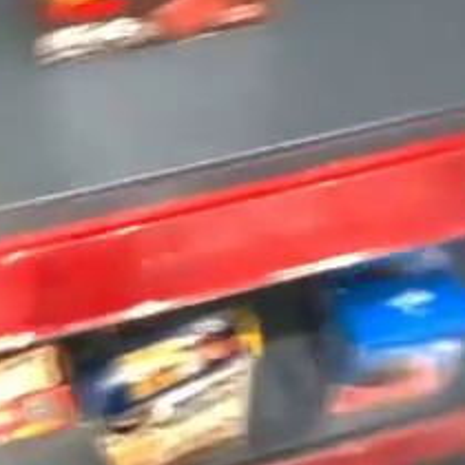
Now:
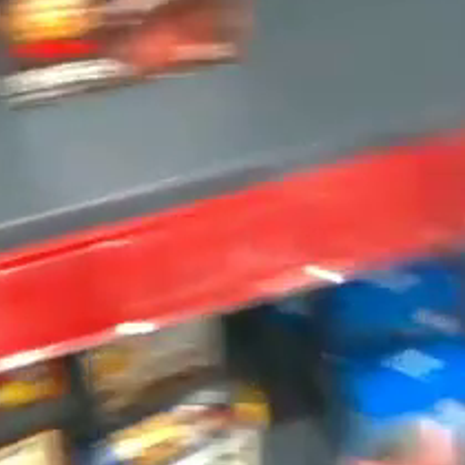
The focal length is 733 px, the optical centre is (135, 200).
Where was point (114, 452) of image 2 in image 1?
[116, 377]
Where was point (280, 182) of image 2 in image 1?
[310, 168]
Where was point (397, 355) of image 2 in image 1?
[394, 295]
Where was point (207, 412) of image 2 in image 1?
[206, 341]
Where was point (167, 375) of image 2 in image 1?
hidden
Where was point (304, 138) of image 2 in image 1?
[337, 119]
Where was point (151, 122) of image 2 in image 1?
[180, 91]
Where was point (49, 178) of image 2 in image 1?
[74, 149]
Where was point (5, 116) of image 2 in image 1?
[32, 74]
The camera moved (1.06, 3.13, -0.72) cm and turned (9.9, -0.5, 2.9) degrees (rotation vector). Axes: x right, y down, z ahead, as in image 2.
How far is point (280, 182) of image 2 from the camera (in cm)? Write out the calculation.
In image 1: (310, 168)
Lens distortion: small
Corrected for the turn = (310, 168) rotated by (-9.9, 0.5, -2.9) degrees = (319, 286)
Parallax in y = 286 - 182 = 104 px
Pixels from centre = 286 - 200 = 86 px
Depth = (focal length * move down - pixels from centre * move ahead) / parallax = (733 * 3.13 - 86 * (-0.72)) / 104 = (2294.29 - (-61.92)) / 104 = 2356.21 / 104 = 22.7 cm
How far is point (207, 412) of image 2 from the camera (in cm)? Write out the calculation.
In image 1: (206, 341)
Lens distortion: small
Corrected for the turn = (206, 341) rotated by (-9.9, 0.5, -2.9) degrees = (227, 474)
Parallax in y = 474 - 412 = 62 px
Pixels from centre = 474 - 200 = 274 px
Depth = (focal length * move down - pixels from centre * move ahead) / parallax = (733 * 3.13 - 274 * (-0.72)) / 62 = (2294.29 - (-197.28)) / 62 = 2491.57 / 62 = 40.2 cm
